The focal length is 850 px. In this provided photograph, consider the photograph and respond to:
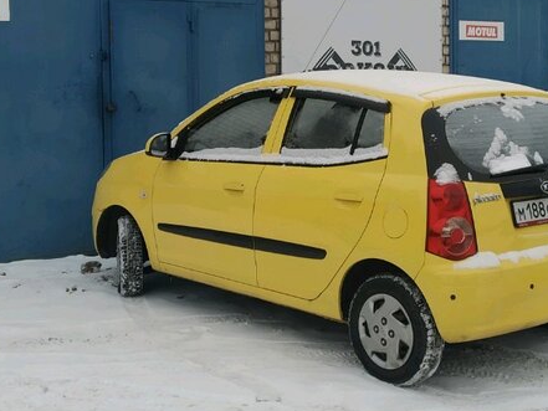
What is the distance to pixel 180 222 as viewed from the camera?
5.32 metres

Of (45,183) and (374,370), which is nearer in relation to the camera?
(374,370)

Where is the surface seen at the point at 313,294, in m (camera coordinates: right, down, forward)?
(0.21, 0.46, 4.51)

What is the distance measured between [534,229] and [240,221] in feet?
5.34

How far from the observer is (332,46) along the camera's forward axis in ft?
27.7

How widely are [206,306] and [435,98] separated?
7.44 feet

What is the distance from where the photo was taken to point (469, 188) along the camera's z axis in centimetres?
395

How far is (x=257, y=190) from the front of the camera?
4.74 m

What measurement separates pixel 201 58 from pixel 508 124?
158 inches

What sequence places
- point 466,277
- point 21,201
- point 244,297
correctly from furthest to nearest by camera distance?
point 21,201, point 244,297, point 466,277

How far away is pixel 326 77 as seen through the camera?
4.77 metres

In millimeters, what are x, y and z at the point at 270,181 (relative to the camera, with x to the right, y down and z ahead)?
(-19, -134, 4686)

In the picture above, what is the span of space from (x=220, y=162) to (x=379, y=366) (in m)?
1.56

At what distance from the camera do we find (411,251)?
13.0 feet

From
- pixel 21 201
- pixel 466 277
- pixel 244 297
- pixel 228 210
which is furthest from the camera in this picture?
pixel 21 201

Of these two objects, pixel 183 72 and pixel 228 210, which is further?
pixel 183 72

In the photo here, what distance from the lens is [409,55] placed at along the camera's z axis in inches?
352

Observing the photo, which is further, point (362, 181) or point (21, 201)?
point (21, 201)

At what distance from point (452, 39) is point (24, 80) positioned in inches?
186

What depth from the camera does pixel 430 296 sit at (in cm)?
392

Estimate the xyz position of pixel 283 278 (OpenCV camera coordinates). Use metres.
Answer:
(0.06, 0.39, 4.66)

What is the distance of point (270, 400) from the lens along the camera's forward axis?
403cm

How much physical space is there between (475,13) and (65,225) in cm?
512
